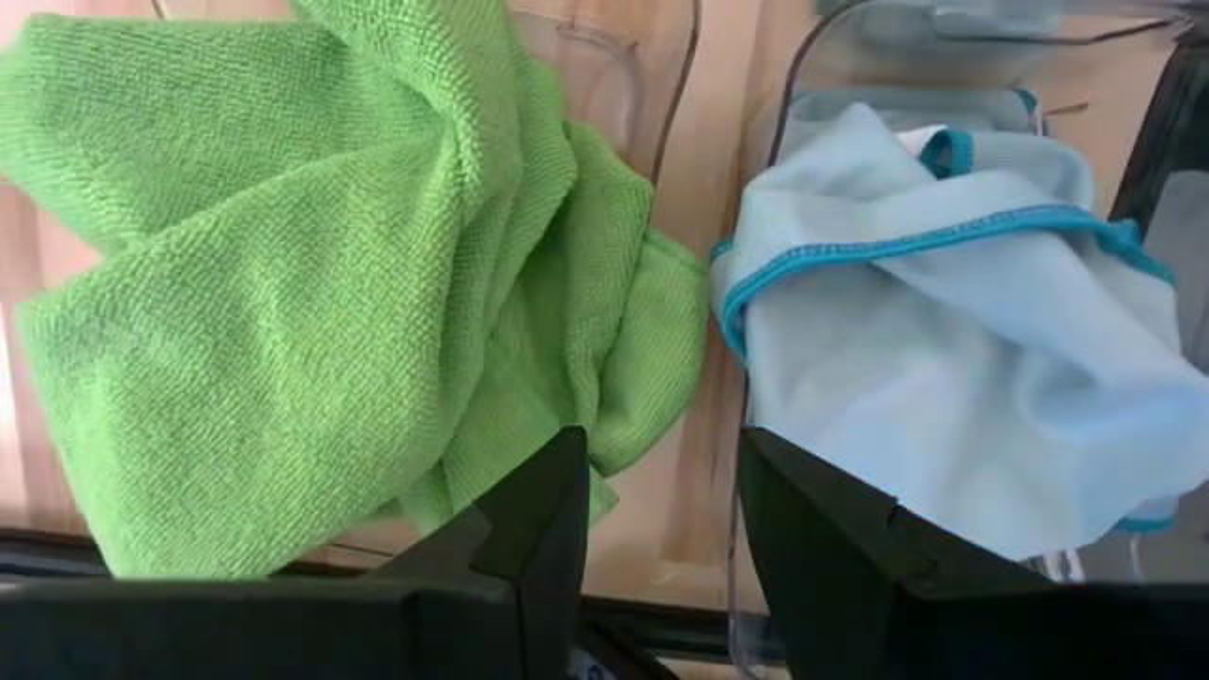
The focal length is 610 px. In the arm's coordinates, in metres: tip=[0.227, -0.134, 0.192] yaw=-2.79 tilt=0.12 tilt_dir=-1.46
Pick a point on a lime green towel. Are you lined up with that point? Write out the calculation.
Lime green towel: at (323, 267)
Where the gripper would land: (632, 334)
Gap right in the image ≈ -0.080 m
Gap up in the image ≈ 0.029 m
Image right, in the arm's axes = (cos(yaw), sin(yaw)) = (cos(-2.79), sin(-2.79)) = (-0.939, -0.344)
Image up, in the arm's axes = (-sin(yaw), cos(yaw)) = (0.344, -0.939)
Move = gap right × image right + gap up × image up = -0.080 × (-0.939, -0.344) + 0.029 × (0.344, -0.939) = (0.085, 0.000) m
New position = tip + move = (0.227, -0.134) + (0.085, 0.000) = (0.312, -0.134) m
Distance to move = √(0.085² + 0.000²) = 0.085 m
Lined up (within 0.02 m)? 0.085 ≥ 0.02, so no
